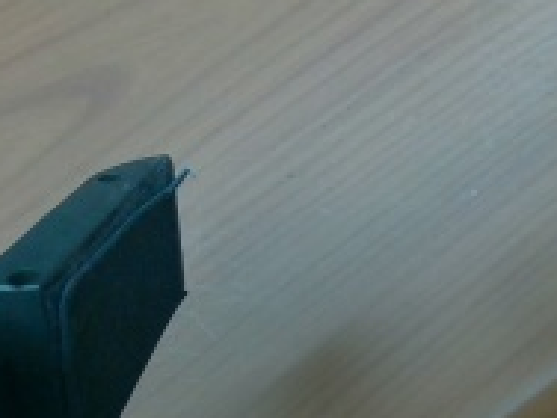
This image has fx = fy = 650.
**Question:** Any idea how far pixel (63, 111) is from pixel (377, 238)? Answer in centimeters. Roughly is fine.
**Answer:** 9 cm.

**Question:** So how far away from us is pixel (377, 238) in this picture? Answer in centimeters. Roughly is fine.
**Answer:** 13 cm.

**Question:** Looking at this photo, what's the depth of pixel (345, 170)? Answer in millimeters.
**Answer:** 142 mm.

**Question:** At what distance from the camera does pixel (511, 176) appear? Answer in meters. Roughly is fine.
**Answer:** 0.13 m.

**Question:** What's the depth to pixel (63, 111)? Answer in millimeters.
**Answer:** 168 mm.

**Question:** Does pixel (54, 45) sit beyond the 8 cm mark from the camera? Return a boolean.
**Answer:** True

